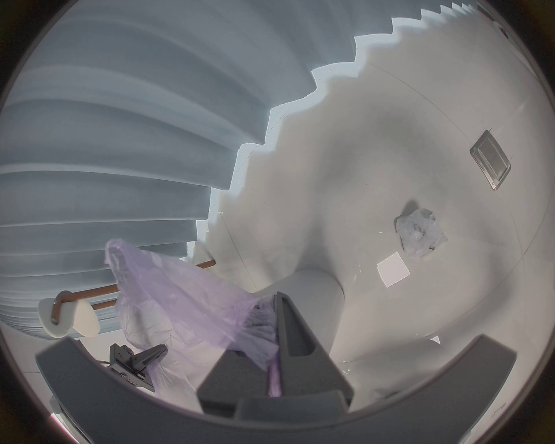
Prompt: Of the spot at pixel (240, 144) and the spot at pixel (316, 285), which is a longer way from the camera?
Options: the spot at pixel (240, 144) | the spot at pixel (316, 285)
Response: the spot at pixel (240, 144)

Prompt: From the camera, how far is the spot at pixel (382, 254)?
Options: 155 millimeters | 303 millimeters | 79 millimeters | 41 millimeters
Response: 303 millimeters

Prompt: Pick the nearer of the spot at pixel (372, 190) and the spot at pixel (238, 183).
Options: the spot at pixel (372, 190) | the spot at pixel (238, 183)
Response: the spot at pixel (372, 190)

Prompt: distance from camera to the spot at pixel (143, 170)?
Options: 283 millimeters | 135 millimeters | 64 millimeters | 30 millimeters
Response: 283 millimeters

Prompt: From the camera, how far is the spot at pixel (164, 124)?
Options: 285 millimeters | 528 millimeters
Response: 285 millimeters

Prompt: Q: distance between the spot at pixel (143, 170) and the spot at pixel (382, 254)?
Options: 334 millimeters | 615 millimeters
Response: 615 millimeters

